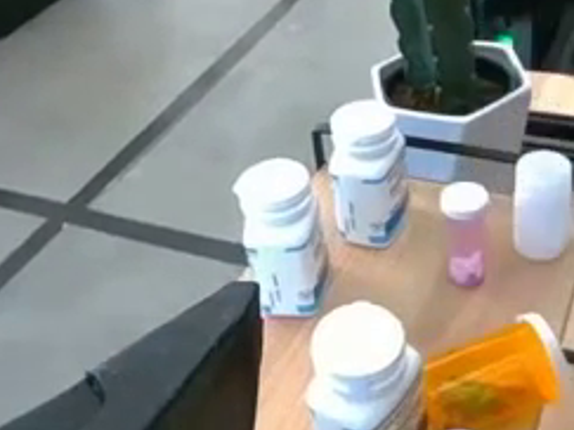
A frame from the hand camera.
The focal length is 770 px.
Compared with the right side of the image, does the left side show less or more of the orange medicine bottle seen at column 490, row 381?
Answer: less
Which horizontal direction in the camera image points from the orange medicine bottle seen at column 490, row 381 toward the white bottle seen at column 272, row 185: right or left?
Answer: left
